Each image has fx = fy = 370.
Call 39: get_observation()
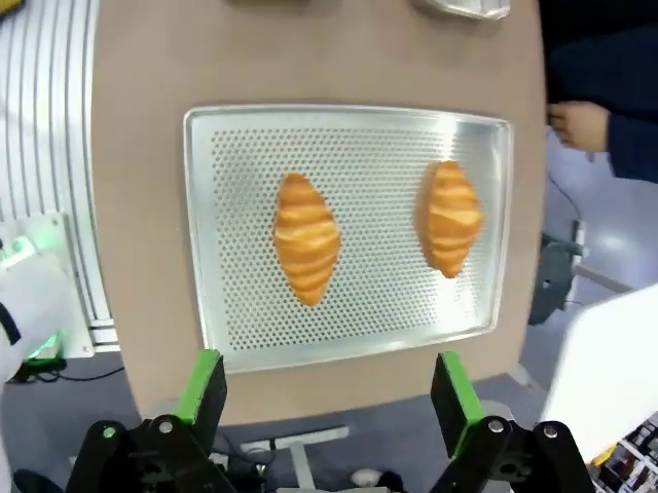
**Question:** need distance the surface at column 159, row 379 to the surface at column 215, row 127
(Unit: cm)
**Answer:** 31.4 cm.

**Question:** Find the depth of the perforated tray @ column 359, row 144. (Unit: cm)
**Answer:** 40.8 cm.

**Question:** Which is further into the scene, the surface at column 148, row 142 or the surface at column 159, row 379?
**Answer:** The surface at column 159, row 379.

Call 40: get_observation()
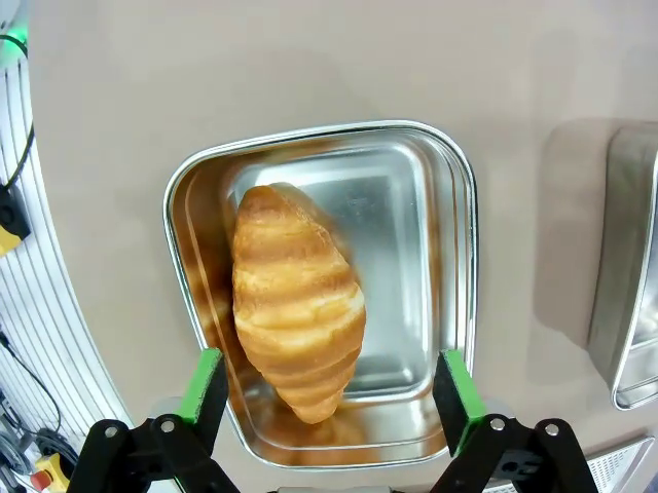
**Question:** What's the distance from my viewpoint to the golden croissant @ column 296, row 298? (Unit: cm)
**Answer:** 17.1 cm.

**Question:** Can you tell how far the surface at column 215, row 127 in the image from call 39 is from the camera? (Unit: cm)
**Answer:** 36.5 cm.

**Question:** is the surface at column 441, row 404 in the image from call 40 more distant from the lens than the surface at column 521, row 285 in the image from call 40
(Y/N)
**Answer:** N.

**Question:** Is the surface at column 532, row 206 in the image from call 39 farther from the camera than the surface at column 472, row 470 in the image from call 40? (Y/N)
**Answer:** Y.

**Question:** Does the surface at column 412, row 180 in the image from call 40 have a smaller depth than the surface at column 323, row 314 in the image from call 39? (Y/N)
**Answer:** Y.

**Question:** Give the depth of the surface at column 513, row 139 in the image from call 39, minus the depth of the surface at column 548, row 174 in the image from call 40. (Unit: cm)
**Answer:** 27.5 cm.

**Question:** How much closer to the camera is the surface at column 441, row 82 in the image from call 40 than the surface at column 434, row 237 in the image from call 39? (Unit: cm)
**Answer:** 26.4 cm.

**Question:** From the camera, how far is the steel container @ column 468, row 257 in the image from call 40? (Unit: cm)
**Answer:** 14.7 cm.

